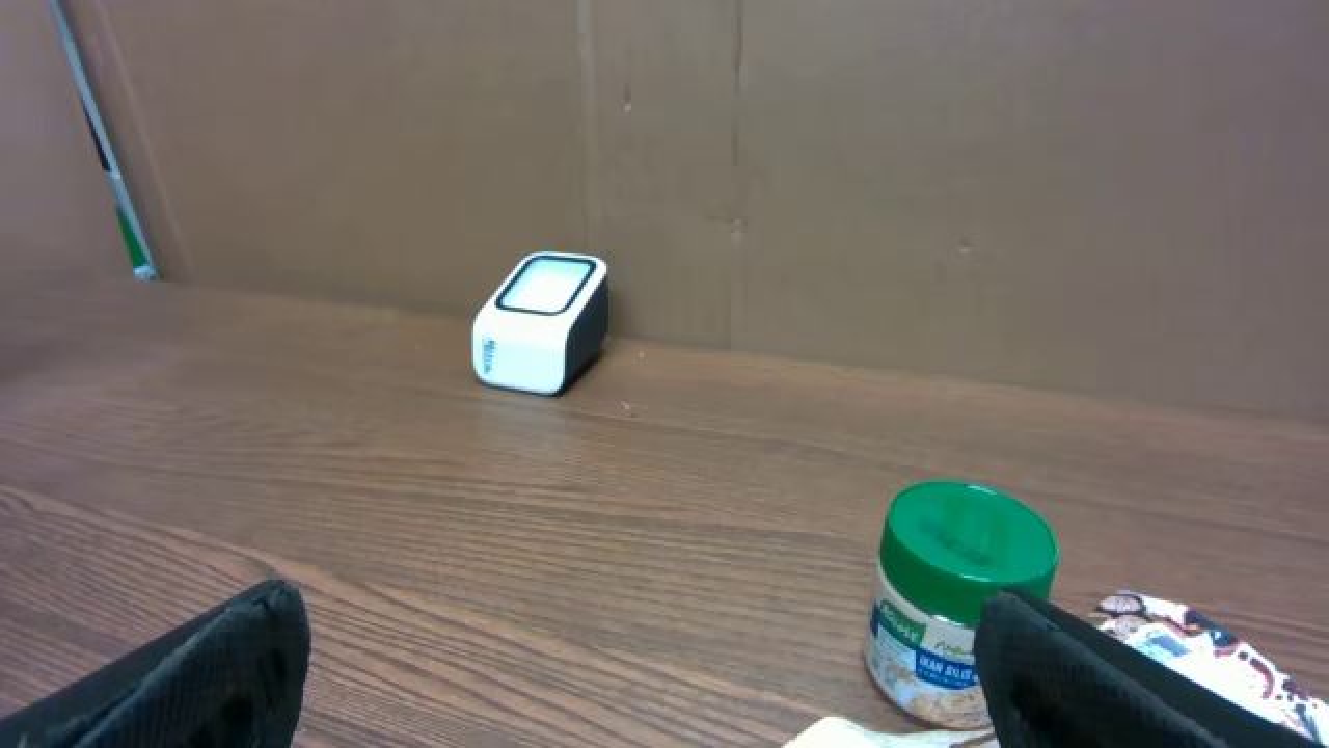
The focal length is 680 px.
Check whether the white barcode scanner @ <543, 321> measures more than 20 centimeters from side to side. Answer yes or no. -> No.
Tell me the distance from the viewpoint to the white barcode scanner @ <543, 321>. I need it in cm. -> 55.0 centimeters.
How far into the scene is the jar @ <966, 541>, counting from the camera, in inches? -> 10.3 inches.
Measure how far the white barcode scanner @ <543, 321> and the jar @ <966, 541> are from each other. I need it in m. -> 0.375 meters.
